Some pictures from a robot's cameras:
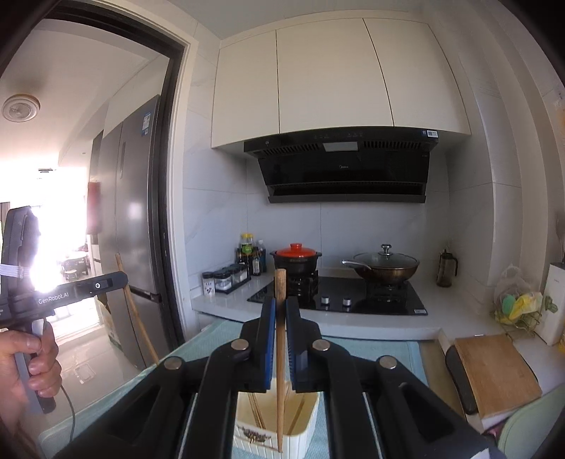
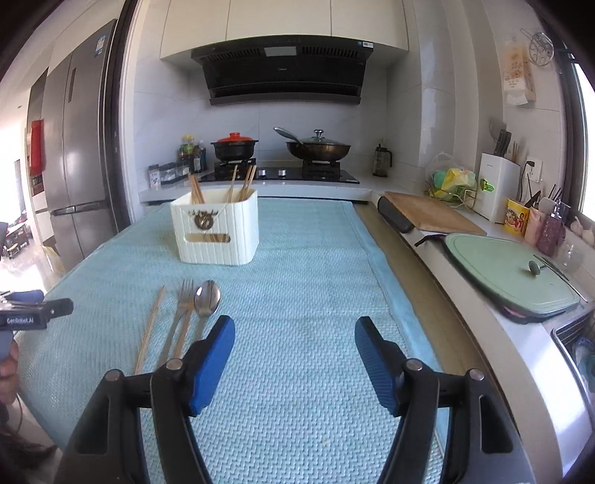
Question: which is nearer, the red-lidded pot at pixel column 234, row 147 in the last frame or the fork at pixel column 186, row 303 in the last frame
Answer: the fork

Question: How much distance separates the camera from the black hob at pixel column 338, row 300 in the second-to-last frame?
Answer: around 87.6 centimetres

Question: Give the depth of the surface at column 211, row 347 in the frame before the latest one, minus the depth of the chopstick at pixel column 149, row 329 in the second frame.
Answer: 38.4 centimetres

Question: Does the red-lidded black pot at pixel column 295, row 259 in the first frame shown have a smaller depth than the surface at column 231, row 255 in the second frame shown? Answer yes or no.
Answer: no

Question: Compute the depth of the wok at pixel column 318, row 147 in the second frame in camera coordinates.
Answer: around 92.4 centimetres

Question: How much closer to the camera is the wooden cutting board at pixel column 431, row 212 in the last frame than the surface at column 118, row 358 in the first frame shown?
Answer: 82.4 centimetres

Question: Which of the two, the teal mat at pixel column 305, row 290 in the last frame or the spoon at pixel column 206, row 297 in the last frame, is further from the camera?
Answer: the teal mat

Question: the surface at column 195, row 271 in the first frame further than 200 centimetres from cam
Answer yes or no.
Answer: no

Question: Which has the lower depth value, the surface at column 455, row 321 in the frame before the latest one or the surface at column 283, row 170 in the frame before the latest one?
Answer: the surface at column 455, row 321 in the frame before the latest one

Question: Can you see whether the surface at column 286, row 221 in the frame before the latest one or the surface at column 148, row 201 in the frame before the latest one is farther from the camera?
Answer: the surface at column 286, row 221 in the frame before the latest one

